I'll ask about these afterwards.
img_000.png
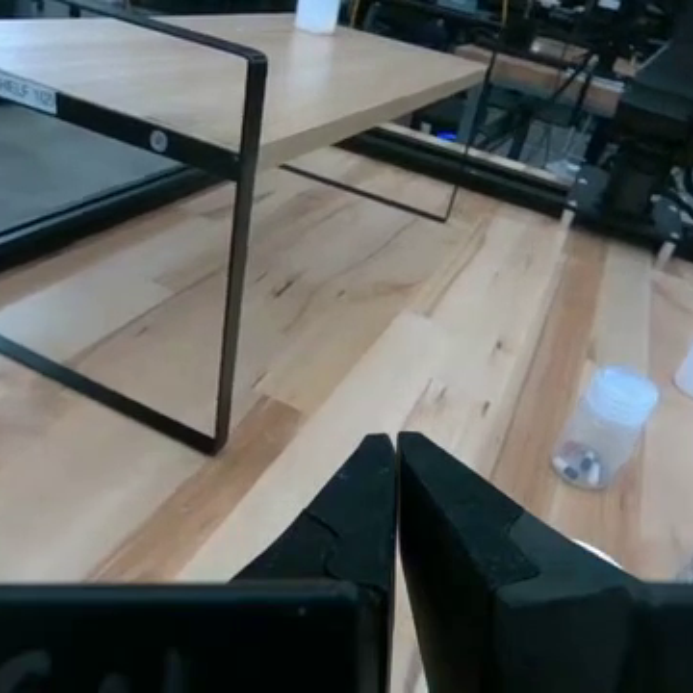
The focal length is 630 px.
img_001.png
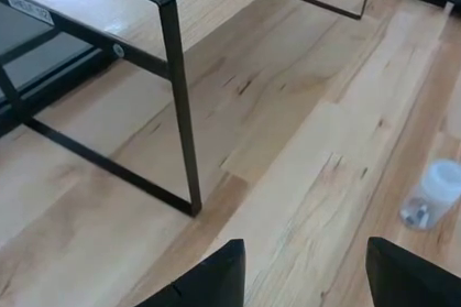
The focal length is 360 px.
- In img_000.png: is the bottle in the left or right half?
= right
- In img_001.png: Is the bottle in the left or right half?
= right
